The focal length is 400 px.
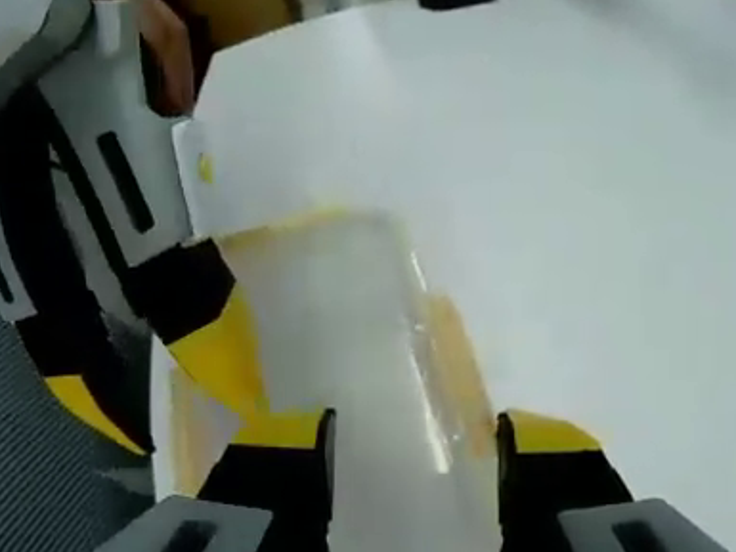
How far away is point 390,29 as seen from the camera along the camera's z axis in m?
0.396

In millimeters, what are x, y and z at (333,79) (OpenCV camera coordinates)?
(-37, -189, 360)

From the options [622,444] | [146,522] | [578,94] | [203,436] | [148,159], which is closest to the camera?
[146,522]

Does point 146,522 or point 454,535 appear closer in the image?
point 146,522

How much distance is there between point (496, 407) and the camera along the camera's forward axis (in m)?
0.189

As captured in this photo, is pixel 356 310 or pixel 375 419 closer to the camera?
pixel 375 419

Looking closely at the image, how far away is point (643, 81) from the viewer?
280 mm

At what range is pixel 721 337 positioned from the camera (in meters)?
0.167

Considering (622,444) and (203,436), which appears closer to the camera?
(622,444)

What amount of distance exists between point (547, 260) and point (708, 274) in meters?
0.111

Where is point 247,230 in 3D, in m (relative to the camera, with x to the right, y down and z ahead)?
(-0.087, -0.032, 0.283)

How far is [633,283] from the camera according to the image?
199mm

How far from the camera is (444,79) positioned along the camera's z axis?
0.325 metres

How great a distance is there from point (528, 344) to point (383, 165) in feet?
0.534

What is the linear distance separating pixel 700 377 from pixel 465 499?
0.143m

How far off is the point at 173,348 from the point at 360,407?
12.0 cm

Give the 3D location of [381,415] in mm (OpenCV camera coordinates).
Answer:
(6, 72, 200)

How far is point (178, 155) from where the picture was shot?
0.279 ft

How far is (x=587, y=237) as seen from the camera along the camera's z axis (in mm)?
220

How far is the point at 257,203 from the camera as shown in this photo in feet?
0.966

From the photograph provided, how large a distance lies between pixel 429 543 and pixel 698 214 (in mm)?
262

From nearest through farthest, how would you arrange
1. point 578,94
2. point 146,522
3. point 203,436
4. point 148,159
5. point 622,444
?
point 146,522, point 148,159, point 622,444, point 203,436, point 578,94

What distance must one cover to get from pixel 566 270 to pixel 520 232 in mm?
38
